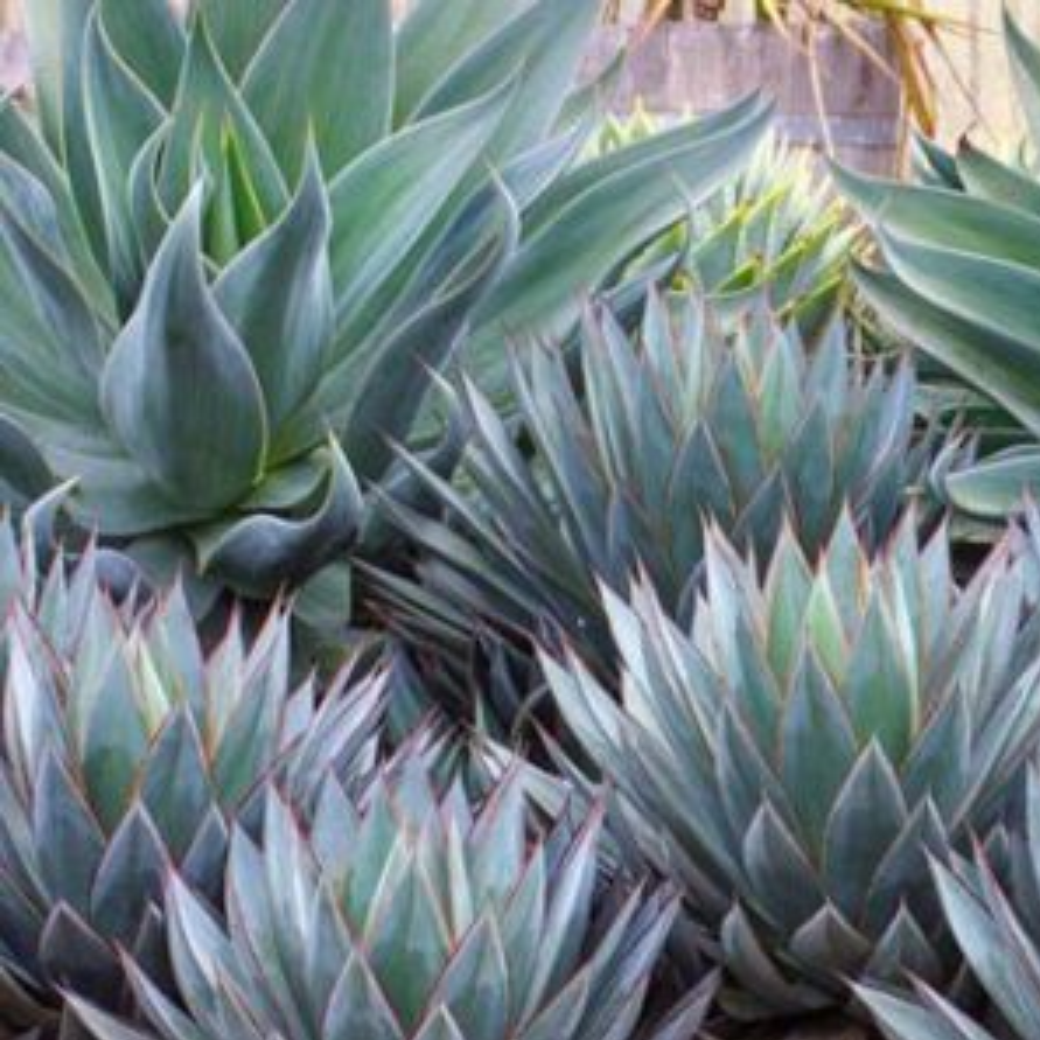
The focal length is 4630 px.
width (the agave rosette at x=831, y=761) = 0.37 m
depth reading for the agave rosette at x=831, y=761 = 3.57 m
